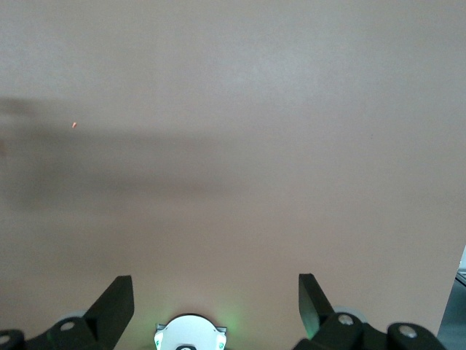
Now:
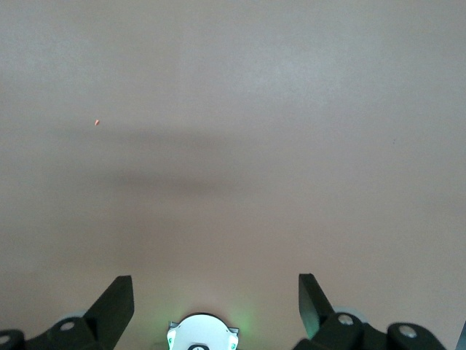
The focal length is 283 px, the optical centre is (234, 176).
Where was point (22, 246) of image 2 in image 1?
[0, 255]
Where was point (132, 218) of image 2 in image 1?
[115, 221]
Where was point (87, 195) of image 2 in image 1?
[67, 199]
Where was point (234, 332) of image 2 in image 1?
[222, 331]
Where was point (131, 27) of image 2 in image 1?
[106, 27]
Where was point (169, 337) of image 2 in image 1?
[156, 339]
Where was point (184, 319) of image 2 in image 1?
[171, 321]
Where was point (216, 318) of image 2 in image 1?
[204, 318]
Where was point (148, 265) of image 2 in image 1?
[133, 268]
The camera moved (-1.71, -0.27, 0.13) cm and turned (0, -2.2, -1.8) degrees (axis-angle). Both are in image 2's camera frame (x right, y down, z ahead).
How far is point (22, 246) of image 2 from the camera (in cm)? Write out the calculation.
Match in image 1: (0, 255)
Lens distortion: small
Corrected for the turn = (0, 255) rotated by (0, 2.2, 1.8) degrees = (15, 246)
Parallax in x = 15 − 22 = -7 px, too small to triangulate
Depth ≈ 71.1 cm
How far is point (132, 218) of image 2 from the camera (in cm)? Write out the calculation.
Match in image 1: (115, 221)
Lens distortion: small
Corrected for the turn = (115, 221) rotated by (0, 2.2, 1.8) degrees = (126, 217)
Parallax in x = 126 − 132 = -6 px, too small to triangulate
Depth ≈ 67.9 cm
